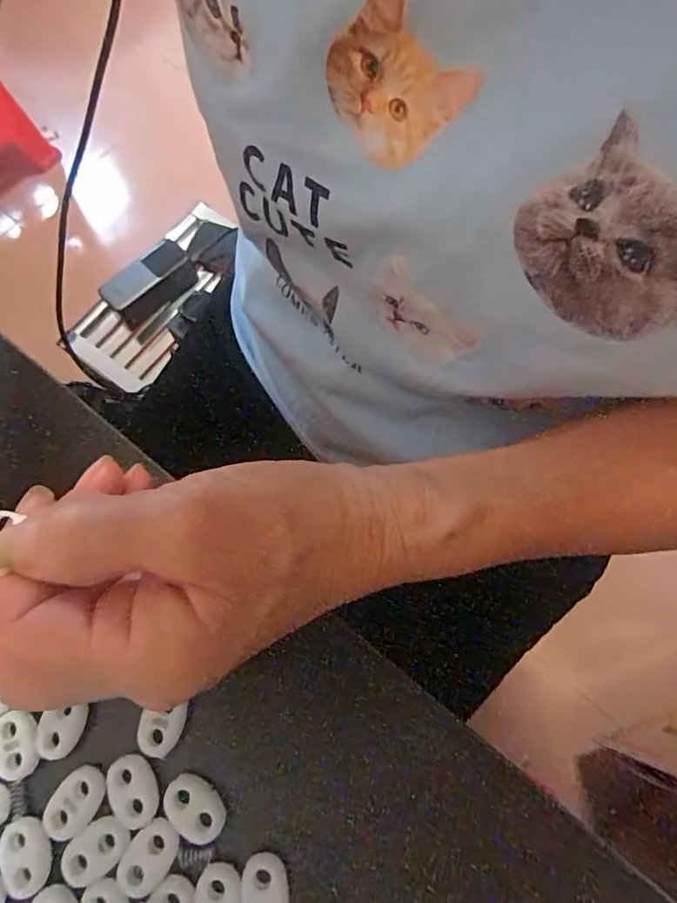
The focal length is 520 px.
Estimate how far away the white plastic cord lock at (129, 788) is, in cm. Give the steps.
Edges: (132, 754), (132, 831)
Real size ≈ 2.6 cm
Size in the image = 831 - 754 = 77 px
Depth = focal length · real size / size in the image = 520 · 2.6 / 77 = 17.6 cm
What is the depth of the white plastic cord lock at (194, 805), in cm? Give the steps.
Edges: (173, 780), (216, 838)
Real size ≈ 2.4 cm
Size in the image = √((216 - 173)² + (838 - 780)²) = 72 px
Depth = focal length · real size / size in the image = 520 · 2.4 / 72 = 17.3 cm
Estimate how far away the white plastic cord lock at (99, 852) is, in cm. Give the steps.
Edges: (122, 825), (65, 881)
Real size ≈ 2.6 cm
Size in the image = √((122 - 65)² + (881 - 825)²) = 80 px
Depth = focal length · real size / size in the image = 520 · 2.6 / 80 = 16.9 cm
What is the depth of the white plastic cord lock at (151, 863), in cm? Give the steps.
Edges: (172, 826), (123, 893)
Real size ≈ 2.7 cm
Size in the image = √((172 - 123)² + (893 - 826)²) = 83 px
Depth = focal length · real size / size in the image = 520 · 2.7 / 83 = 16.9 cm
